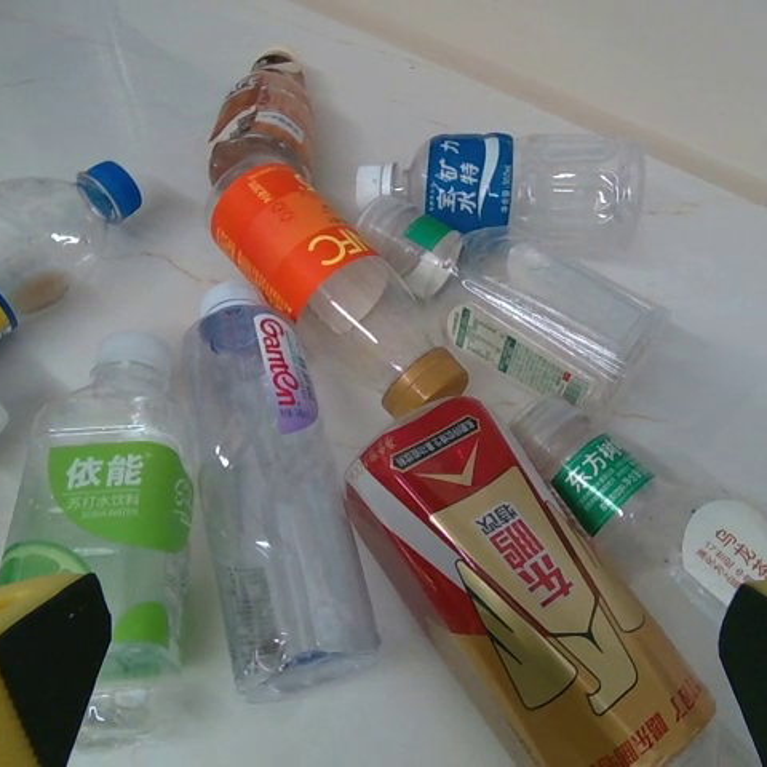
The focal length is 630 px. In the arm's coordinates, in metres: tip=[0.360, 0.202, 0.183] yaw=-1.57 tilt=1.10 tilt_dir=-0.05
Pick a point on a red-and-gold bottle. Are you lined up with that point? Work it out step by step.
Red-and-gold bottle: pixel (521, 592)
Where the gripper would land if lowered straight down: (368, 742)
Gap right in the picture ≈ 0.045 m
Gap up in the picture ≈ 0.036 m
Picture right, in the arm's axes = (cos(yaw), sin(yaw)) = (cos(-1.57), sin(-1.57)) = (0.001, -1.000)
Picture up, in the arm's axes = (-sin(yaw), cos(yaw)) = (1.000, 0.001)
Move = gap right × picture right + gap up × picture up = 0.045 × (0.001, -1.000) + 0.036 × (1.000, 0.001) = (0.036, -0.045) m
Goal = tip + move = (0.360, 0.202) + (0.036, -0.045) = (0.396, 0.157) m
Distance to move = √(0.036² + (-0.045)²) = 0.058 m
Lined up (within 0.02 m)? 0.058 ≥ 0.02, so no
